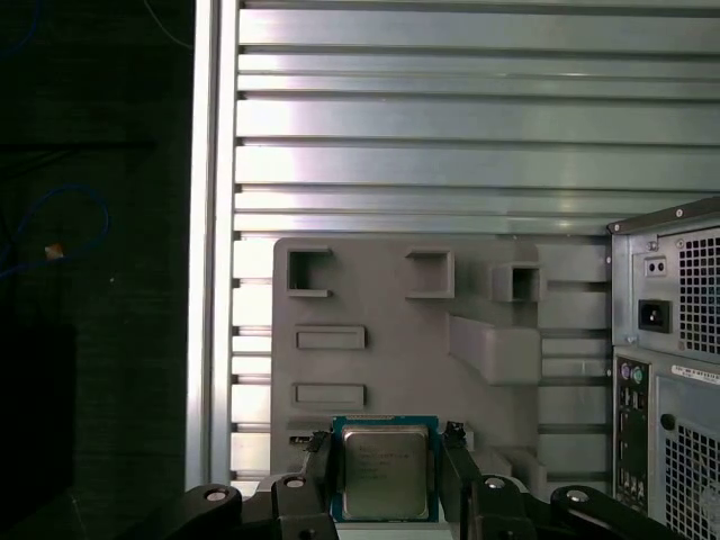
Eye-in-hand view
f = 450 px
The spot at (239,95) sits 15.0 inches from the camera.
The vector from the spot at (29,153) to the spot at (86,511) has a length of 39.5 inches.
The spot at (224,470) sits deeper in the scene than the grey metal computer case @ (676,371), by 3.1 inches.
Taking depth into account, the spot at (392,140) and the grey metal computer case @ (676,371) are 10.6 inches apart.
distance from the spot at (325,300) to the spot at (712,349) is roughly 10.6 inches
